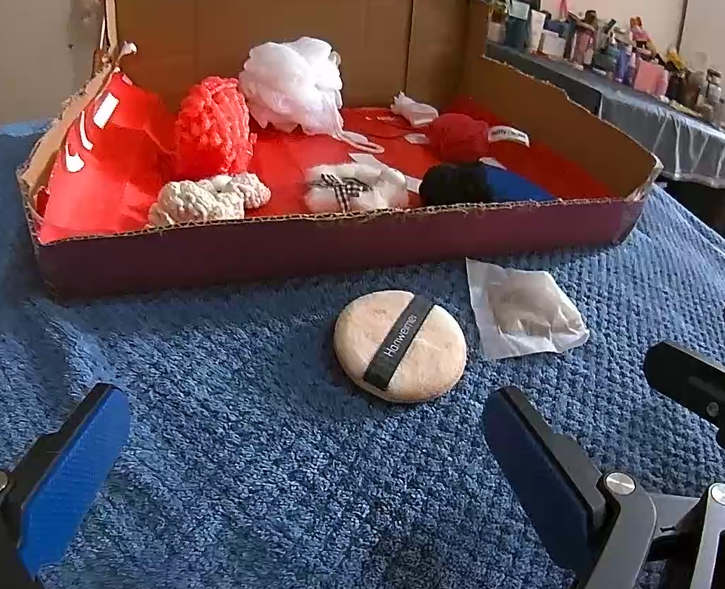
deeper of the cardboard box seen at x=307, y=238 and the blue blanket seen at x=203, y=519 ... The cardboard box.
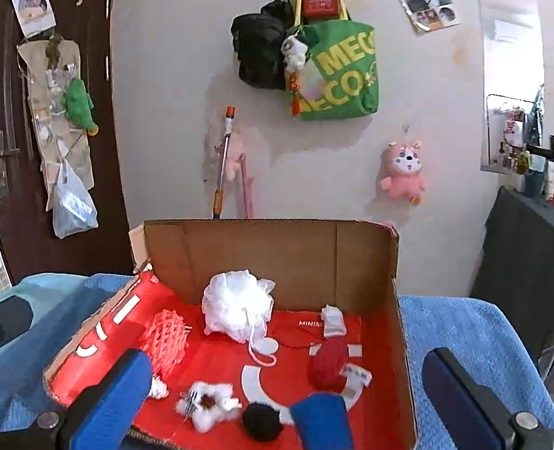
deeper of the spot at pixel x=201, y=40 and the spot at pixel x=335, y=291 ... The spot at pixel x=201, y=40.
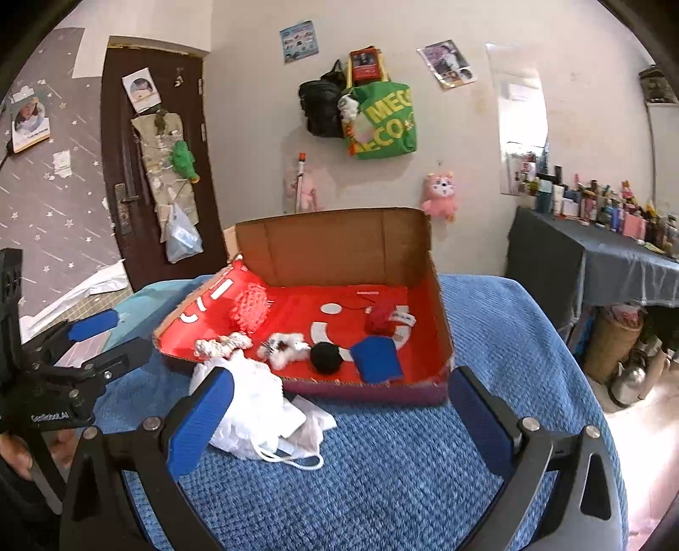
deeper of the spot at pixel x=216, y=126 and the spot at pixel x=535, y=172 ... The spot at pixel x=216, y=126.
